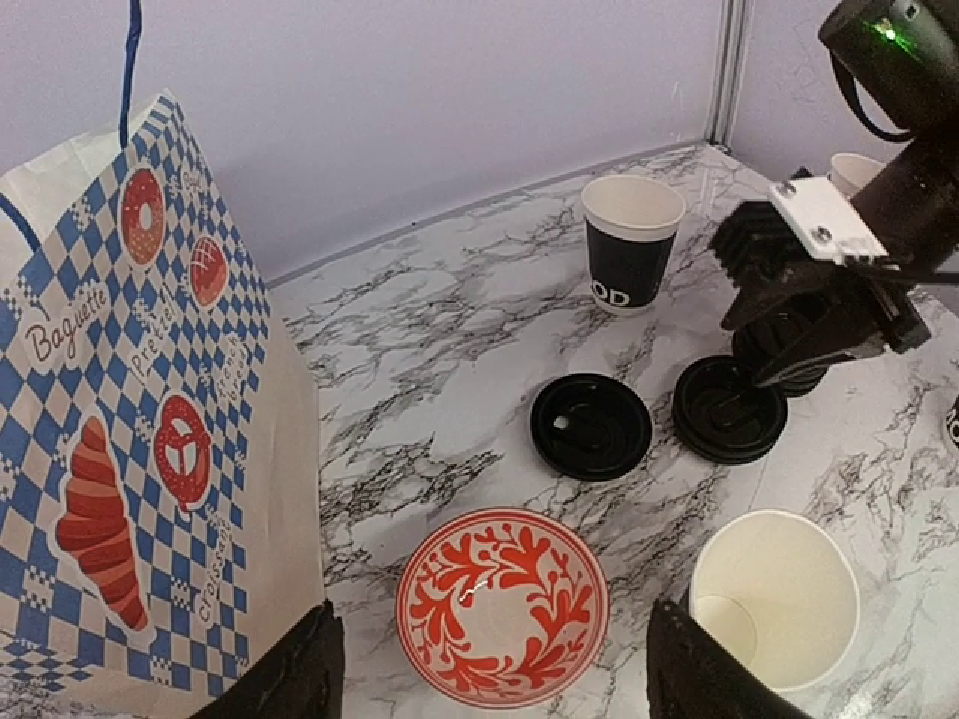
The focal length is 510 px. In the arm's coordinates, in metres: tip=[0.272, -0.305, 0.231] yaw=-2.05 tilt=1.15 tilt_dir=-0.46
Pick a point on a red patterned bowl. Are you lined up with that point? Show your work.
Red patterned bowl: pixel (504, 595)
Spot straight below the gripper: (513, 694)
Gap right in the image ≈ -0.005 m
Gap up in the image ≈ 0.066 m
Image right, in the arm's axes = (cos(yaw), sin(yaw)) = (cos(-2.05), sin(-2.05)) = (-0.461, -0.887)
Image up, in the arm's axes = (-sin(yaw), cos(yaw)) = (0.887, -0.461)
Move = gap right · image right + gap up · image up = -0.005 · (-0.461, -0.887) + 0.066 · (0.887, -0.461) = (0.061, -0.026) m
Target = tip + move = (0.272, -0.305) + (0.061, -0.026) = (0.333, -0.331) m
Distance to move = √(0.061² + (-0.026)²) = 0.066 m
Lined up (within 0.02 m)? 0.066 ≥ 0.02, so no
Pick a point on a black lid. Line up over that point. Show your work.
Black lid: pixel (591, 426)
Spot straight below the gripper: (513, 694)
Gap right in the image ≈ 0.063 m
Gap up in the image ≈ 0.193 m
Image right, in the arm's axes = (cos(yaw), sin(yaw)) = (cos(-2.05), sin(-2.05)) = (-0.461, -0.887)
Image up, in the arm's axes = (-sin(yaw), cos(yaw)) = (0.887, -0.461)
Move = gap right · image right + gap up · image up = 0.063 · (-0.461, -0.887) + 0.193 · (0.887, -0.461) = (0.142, -0.145) m
Target = tip + move = (0.272, -0.305) + (0.142, -0.145) = (0.414, -0.450) m
Distance to move = √(0.142² + (-0.145)²) = 0.203 m
Lined up before the move (within 0.02 m)? 0.203 ≥ 0.02, so no
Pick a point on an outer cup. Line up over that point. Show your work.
Outer cup: pixel (634, 213)
Spot straight below the gripper: (513, 694)
Gap right in the image ≈ 0.120 m
Gap up in the image ≈ 0.354 m
Image right, in the arm's axes = (cos(yaw), sin(yaw)) = (cos(-2.05), sin(-2.05)) = (-0.461, -0.887)
Image up, in the arm's axes = (-sin(yaw), cos(yaw)) = (0.887, -0.461)
Move = gap right · image right + gap up · image up = 0.120 · (-0.461, -0.887) + 0.354 · (0.887, -0.461) = (0.259, -0.270) m
Target = tip + move = (0.272, -0.305) + (0.259, -0.270) = (0.531, -0.575) m
Distance to move = √(0.259² + (-0.270)²) = 0.374 m
Lined up before the move (within 0.02 m)? 0.374 ≥ 0.02, so no
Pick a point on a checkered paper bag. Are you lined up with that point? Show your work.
Checkered paper bag: pixel (161, 516)
Spot straight below the gripper: (513, 694)
Gap right in the image ≈ -0.137 m
Gap up in the image ≈ 0.047 m
Image right, in the arm's axes = (cos(yaw), sin(yaw)) = (cos(-2.05), sin(-2.05)) = (-0.461, -0.887)
Image up, in the arm's axes = (-sin(yaw), cos(yaw)) = (0.887, -0.461)
Move = gap right · image right + gap up · image up = -0.137 · (-0.461, -0.887) + 0.047 · (0.887, -0.461) = (0.105, 0.100) m
Target = tip + move = (0.272, -0.305) + (0.105, 0.100) = (0.377, -0.205) m
Distance to move = √(0.105² + 0.100²) = 0.145 m
Lined up (within 0.02 m)? 0.145 ≥ 0.02, so no
